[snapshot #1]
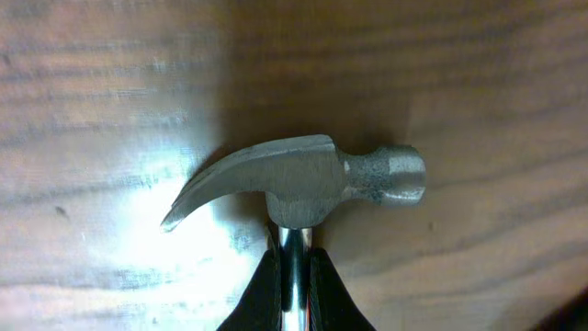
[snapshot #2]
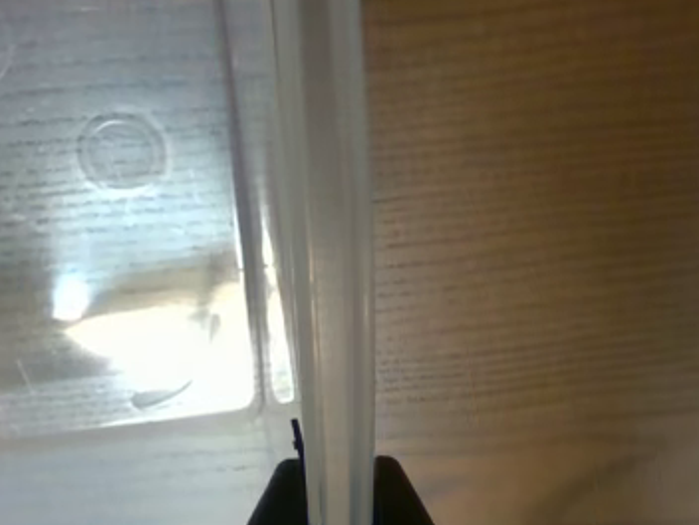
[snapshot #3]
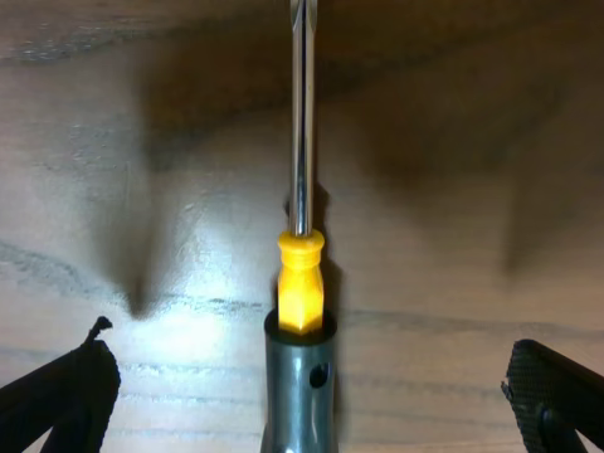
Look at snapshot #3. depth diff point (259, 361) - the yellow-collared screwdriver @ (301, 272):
0.026 metres
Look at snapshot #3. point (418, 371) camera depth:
0.123 metres
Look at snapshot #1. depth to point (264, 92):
0.078 metres
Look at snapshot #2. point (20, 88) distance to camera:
0.144 metres
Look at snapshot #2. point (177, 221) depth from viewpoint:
0.167 metres
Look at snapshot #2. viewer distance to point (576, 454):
0.246 metres
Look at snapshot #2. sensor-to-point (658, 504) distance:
0.273 metres
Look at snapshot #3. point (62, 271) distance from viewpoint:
0.101 metres
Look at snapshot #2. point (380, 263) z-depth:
0.186 metres
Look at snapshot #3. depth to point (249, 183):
0.094 metres
